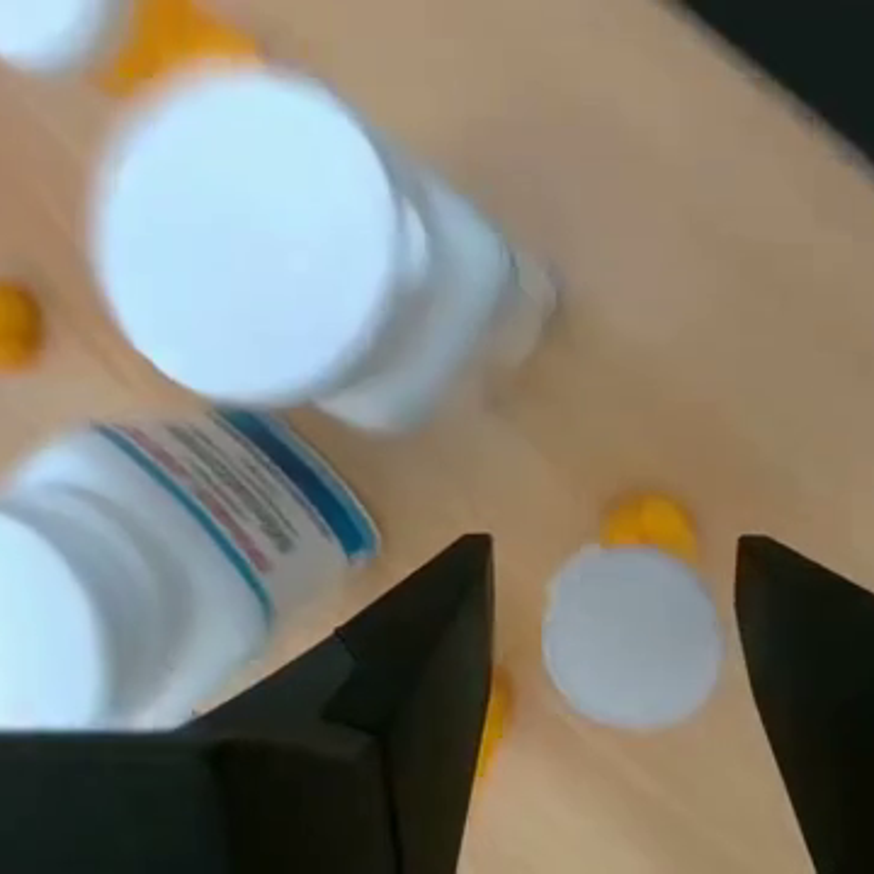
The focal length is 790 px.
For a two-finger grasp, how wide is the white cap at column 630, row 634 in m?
0.024 m

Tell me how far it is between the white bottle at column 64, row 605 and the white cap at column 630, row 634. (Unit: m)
0.075 m

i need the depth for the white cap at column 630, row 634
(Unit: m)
0.110 m

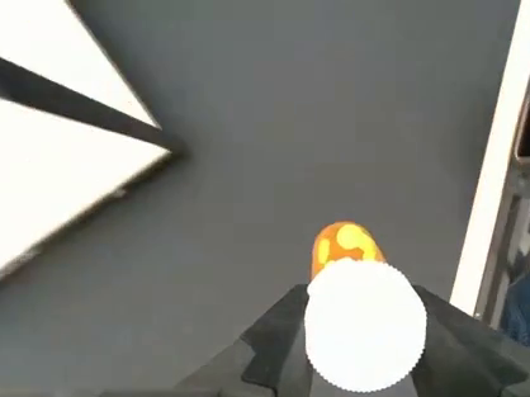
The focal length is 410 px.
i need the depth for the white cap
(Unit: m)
0.084 m

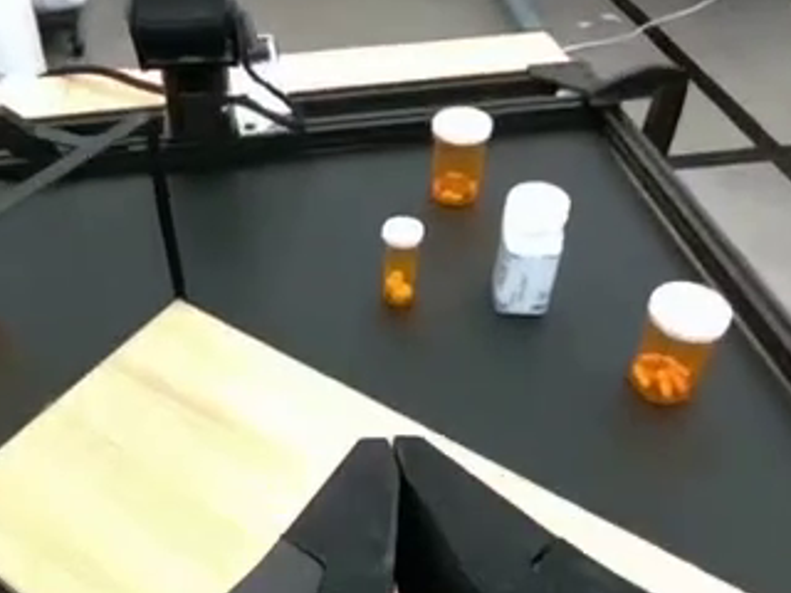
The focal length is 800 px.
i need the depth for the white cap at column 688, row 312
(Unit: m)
0.472 m

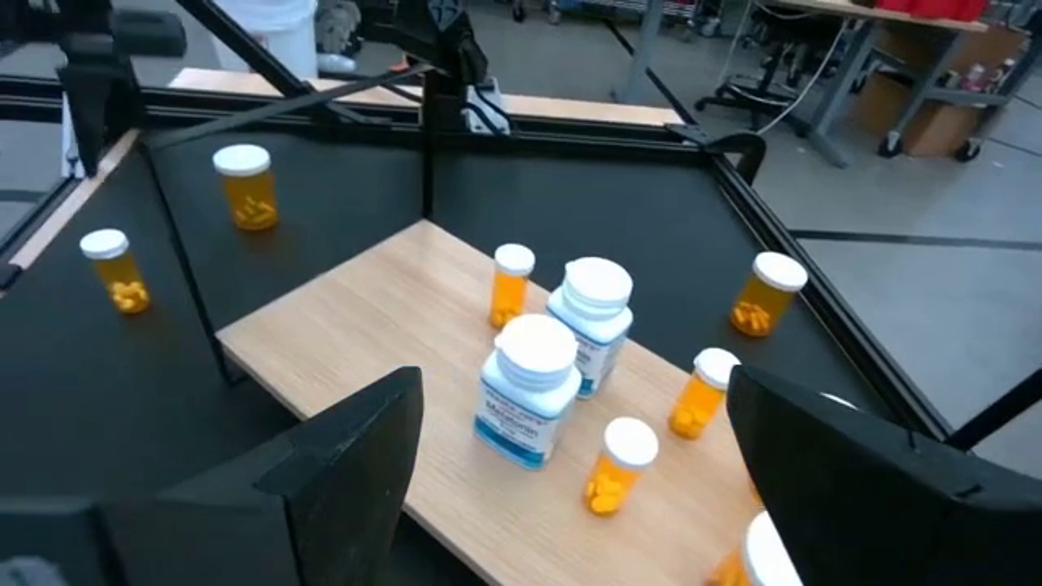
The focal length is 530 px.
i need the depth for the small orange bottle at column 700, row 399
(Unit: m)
0.314 m

